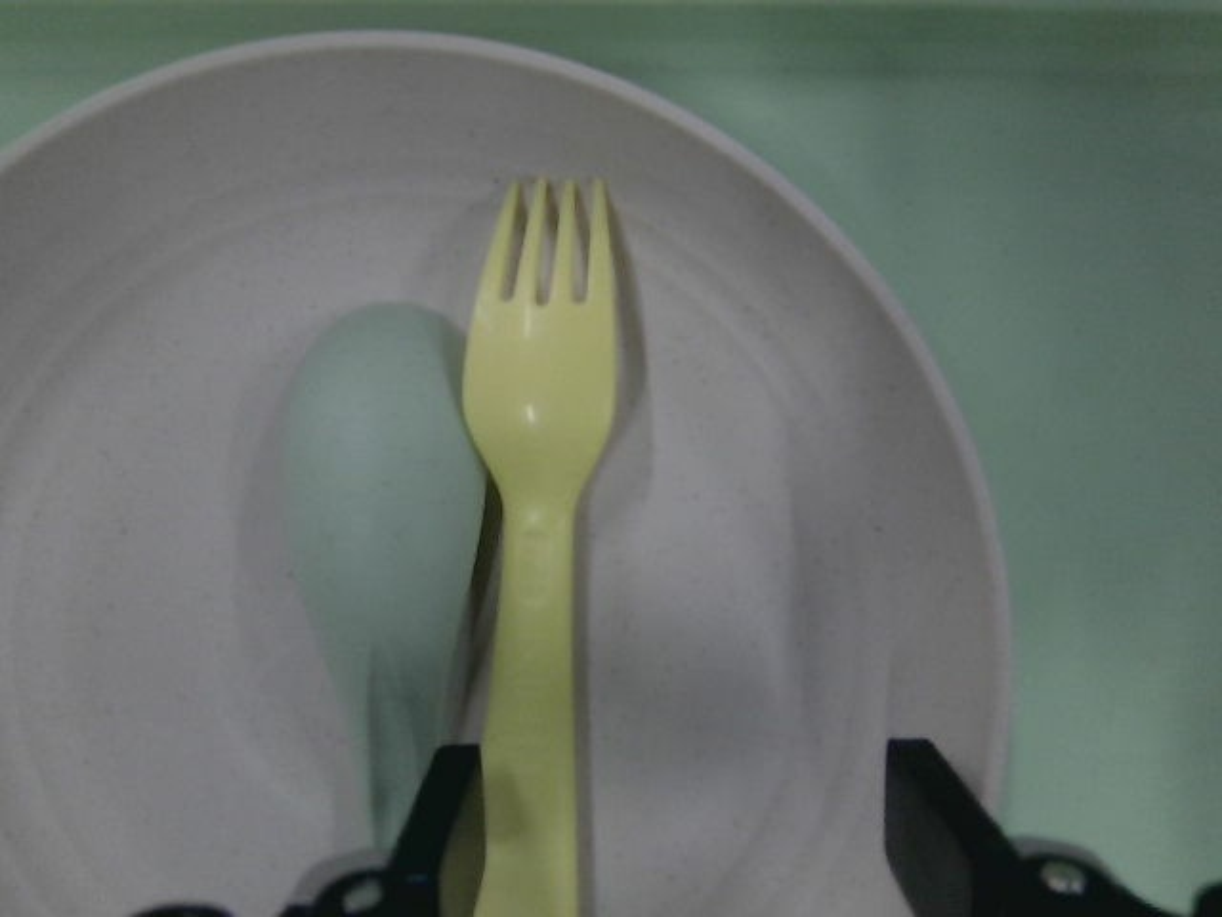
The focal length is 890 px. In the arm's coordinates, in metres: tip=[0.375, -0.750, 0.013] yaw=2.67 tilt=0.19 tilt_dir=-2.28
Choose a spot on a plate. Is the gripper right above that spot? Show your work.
Plate: at (795, 583)
Spot straight below the gripper: (677, 772)
Offset right in the image ≈ 0.023 m
Offset up in the image ≈ 0.034 m
Image right, in the arm's axes = (cos(yaw), sin(yaw)) = (cos(2.67), sin(2.67)) = (-0.891, 0.454)
Image up, in the arm's axes = (-sin(yaw), cos(yaw)) = (-0.454, -0.891)
Move = offset right * image right + offset up * image up = 0.023 * (-0.891, 0.454) + 0.034 * (-0.454, -0.891) = (-0.036, -0.020) m
Goal = tip + move = (0.375, -0.750) + (-0.036, -0.020) = (0.339, -0.770) m
Distance to move = sqrt((-0.036)^2 + (-0.020)^2) = 0.041 m
Lined up (within 0.02 m)? 0.041 >= 0.02, so no
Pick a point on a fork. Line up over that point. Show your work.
Fork: at (541, 342)
Spot straight below the gripper: (677, 772)
Offset right in the image ≈ -0.024 m
Offset up in the image ≈ 0.078 m
Image right, in the arm's axes = (cos(yaw), sin(yaw)) = (cos(2.67), sin(2.67)) = (-0.891, 0.454)
Image up, in the arm's axes = (-sin(yaw), cos(yaw)) = (-0.454, -0.891)
Move = offset right * image right + offset up * image up = -0.024 * (-0.891, 0.454) + 0.078 * (-0.454, -0.891) = (-0.014, -0.080) m
Goal = tip + move = (0.375, -0.750) + (-0.014, -0.080) = (0.361, -0.830) m
Distance to move = sqrt((-0.014)^2 + (-0.080)^2) = 0.081 m
Lined up to begin with (within 0.02 m)? 0.081 >= 0.02, so no
